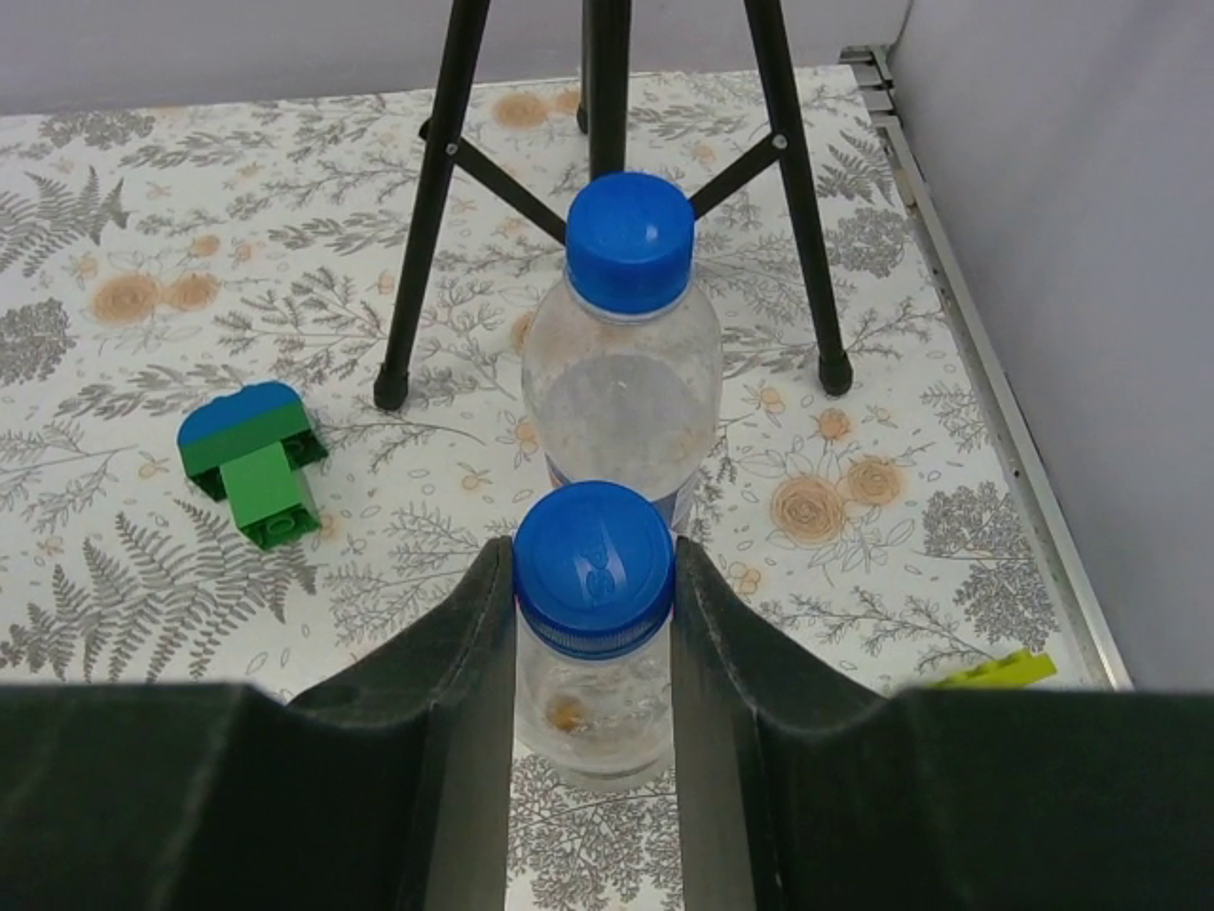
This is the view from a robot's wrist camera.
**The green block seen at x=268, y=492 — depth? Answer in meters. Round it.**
That's 0.36 m.

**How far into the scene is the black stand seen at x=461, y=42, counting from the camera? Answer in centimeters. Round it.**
Looks like 27 cm.

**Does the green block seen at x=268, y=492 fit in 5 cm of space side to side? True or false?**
True

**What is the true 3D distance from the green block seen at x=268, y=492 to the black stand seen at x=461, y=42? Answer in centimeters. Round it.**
Best guess: 22 cm.

